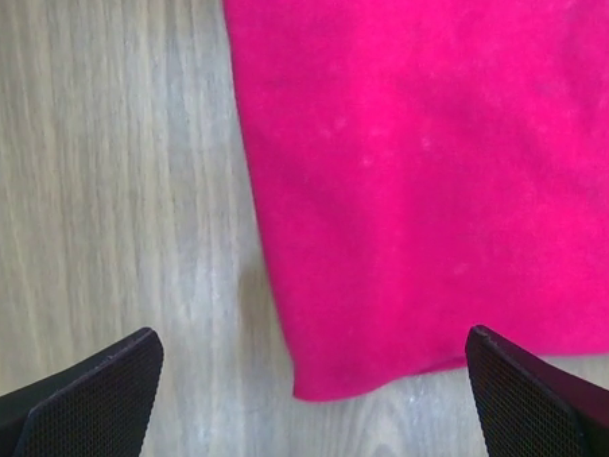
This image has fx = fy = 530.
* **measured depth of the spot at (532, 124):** 180 millimetres
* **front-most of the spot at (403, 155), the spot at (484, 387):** The spot at (484, 387)
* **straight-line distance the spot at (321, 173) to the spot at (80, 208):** 94 millimetres
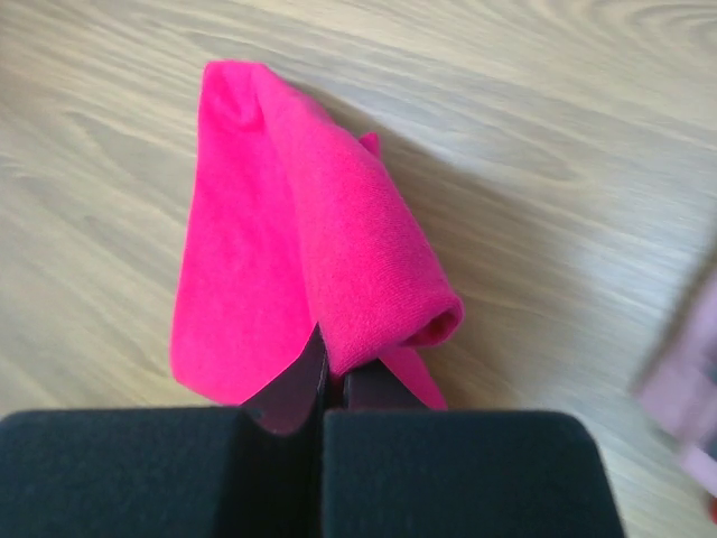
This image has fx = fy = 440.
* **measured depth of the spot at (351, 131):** 266 millimetres
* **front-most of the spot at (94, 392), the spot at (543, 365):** The spot at (543, 365)
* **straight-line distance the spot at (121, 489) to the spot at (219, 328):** 268 millimetres
